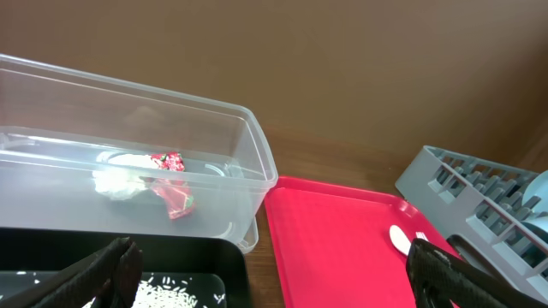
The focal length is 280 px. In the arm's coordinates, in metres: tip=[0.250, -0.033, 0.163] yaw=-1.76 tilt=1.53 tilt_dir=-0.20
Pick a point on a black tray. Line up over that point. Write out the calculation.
Black tray: pixel (37, 251)
Where the gripper would land: below the picture
Error right in the picture ≈ -0.148 m
Error up in the picture ≈ 0.088 m
Picture right, in the arm's axes = (cos(yaw), sin(yaw)) = (cos(-1.76), sin(-1.76)) = (-0.188, -0.982)
Picture up, in the arm's axes = (-sin(yaw), cos(yaw)) = (0.982, -0.188)
Move = error right * picture right + error up * picture up = -0.148 * (-0.188, -0.982) + 0.088 * (0.982, -0.188) = (0.114, 0.129) m
Target = tip + move = (0.250, -0.033) + (0.114, 0.129) = (0.364, 0.096) m
Length of the move = sqrt(0.114^2 + 0.129^2) = 0.172 m
Lined up already (within 0.02 m)? 0.172 >= 0.02, so no
